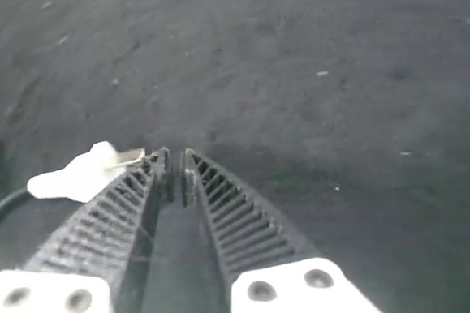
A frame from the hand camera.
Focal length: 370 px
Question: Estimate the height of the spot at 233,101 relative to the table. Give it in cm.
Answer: roughly 0.0 cm

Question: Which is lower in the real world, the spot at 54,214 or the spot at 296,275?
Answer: the spot at 54,214

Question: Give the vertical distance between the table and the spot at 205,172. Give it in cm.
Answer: roughly 1.8 cm

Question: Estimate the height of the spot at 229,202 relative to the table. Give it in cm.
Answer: roughly 3.0 cm

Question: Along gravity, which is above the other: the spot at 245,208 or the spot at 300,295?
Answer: the spot at 300,295

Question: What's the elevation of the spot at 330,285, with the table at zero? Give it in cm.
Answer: roughly 4.9 cm

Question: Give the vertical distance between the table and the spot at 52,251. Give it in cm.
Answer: roughly 5.6 cm

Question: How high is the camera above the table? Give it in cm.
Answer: roughly 13.2 cm

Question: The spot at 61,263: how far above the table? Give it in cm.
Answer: roughly 5.7 cm

